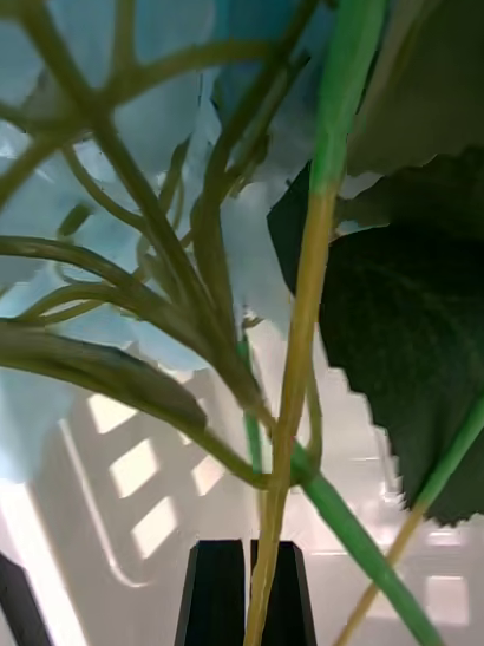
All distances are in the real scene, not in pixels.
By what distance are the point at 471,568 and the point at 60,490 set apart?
167mm

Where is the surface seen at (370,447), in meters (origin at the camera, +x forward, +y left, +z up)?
(0.203, -0.057, -0.055)

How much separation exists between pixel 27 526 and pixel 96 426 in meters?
0.04

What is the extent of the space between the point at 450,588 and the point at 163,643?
116 mm

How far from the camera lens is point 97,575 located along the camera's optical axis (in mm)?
155

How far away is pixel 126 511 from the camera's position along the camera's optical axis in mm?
168

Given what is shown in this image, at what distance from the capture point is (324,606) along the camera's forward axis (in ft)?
0.64

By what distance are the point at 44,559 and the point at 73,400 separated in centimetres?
4.9

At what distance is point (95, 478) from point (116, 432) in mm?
17

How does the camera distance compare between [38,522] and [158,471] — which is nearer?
[38,522]

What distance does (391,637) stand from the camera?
17.4 cm

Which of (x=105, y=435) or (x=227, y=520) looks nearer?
(x=105, y=435)

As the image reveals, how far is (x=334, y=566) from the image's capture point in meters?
0.21

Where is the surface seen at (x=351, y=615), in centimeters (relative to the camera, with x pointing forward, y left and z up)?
(18.9, -4.5, -12.1)

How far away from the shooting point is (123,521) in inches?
6.54

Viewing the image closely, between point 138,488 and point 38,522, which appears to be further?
point 138,488

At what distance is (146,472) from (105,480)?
0.066ft

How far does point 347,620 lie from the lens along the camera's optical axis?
187mm

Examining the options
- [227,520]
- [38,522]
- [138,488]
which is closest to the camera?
[38,522]

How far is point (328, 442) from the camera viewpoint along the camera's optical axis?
209 millimetres

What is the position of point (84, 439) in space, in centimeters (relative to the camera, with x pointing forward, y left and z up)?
(15.7, 5.3, -4.0)

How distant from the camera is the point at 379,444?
0.20m

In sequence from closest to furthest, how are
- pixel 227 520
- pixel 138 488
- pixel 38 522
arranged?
1. pixel 38 522
2. pixel 138 488
3. pixel 227 520
